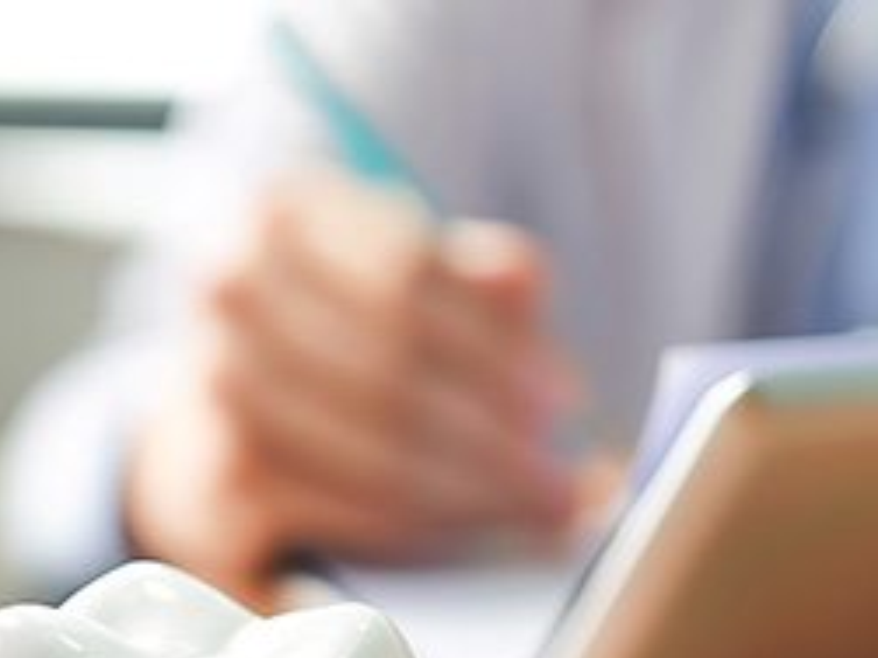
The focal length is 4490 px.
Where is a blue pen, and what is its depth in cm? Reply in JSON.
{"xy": [372, 155], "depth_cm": 131.9}
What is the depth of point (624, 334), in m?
1.514
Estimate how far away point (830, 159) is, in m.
1.472
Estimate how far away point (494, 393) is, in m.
1.301
